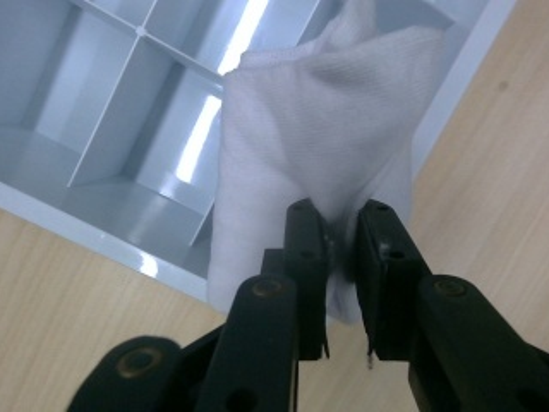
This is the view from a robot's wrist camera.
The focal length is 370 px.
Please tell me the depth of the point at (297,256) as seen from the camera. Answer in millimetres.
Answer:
I'd say 79 millimetres.
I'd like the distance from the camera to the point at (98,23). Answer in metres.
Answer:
That's 0.207 metres.
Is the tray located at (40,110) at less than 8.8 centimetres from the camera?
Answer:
no
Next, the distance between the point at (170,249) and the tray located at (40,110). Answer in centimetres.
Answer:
That's roughly 12.2 centimetres.
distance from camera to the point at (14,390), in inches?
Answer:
9.6 inches from the camera.
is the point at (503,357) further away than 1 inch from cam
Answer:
yes
